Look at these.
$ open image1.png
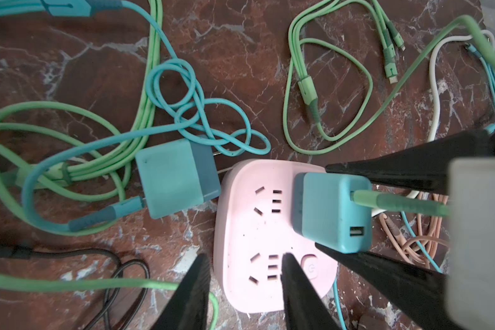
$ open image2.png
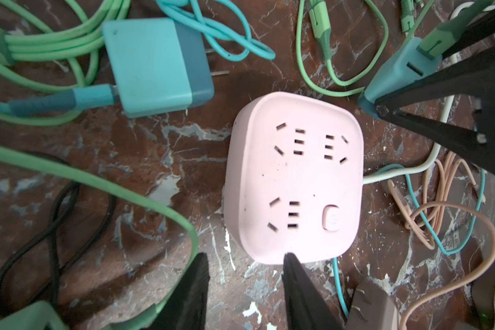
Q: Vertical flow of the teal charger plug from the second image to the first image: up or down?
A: down
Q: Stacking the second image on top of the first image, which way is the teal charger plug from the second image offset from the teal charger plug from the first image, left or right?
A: left
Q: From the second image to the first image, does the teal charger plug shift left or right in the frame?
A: right
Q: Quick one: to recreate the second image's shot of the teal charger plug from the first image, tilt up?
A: no
